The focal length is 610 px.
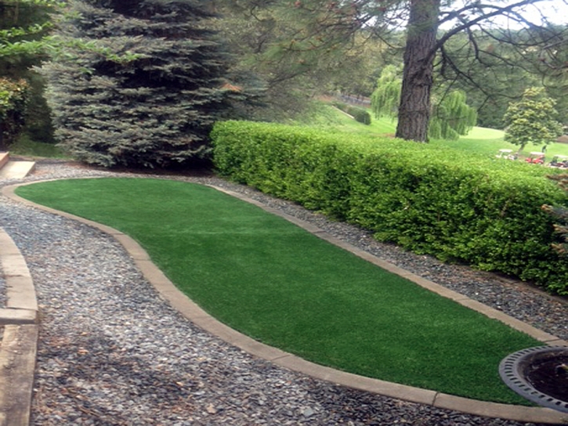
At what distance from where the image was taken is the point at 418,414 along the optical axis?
10.8 feet

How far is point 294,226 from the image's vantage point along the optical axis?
26.2 ft

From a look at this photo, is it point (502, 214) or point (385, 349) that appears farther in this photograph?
point (502, 214)

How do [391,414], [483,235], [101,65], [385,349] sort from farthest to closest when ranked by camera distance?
1. [101,65]
2. [483,235]
3. [385,349]
4. [391,414]

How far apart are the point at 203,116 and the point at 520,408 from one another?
10422mm

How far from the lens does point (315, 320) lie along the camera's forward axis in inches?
184

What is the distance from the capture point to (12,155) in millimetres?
14023

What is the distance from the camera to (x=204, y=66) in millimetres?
13141

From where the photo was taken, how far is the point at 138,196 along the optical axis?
30.9 ft

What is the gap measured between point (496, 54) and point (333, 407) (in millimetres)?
10128

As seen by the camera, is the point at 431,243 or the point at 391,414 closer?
the point at 391,414

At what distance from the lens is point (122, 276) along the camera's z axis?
5383 mm

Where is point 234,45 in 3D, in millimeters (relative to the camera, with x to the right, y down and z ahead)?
(-1418, -4804, 17484)

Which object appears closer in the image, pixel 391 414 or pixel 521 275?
pixel 391 414

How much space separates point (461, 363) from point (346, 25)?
725 cm

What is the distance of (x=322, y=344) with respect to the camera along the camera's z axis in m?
4.20

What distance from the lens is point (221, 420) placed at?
10.3 feet

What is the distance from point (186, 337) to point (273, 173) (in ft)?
20.5

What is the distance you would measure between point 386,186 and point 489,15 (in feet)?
12.9

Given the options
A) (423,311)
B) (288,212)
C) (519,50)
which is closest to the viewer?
(423,311)

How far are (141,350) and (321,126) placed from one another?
19635 millimetres

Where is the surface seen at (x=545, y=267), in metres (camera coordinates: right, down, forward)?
(2.35, 0.49, 5.48)

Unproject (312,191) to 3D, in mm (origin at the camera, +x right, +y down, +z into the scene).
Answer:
(424, -315, 8914)
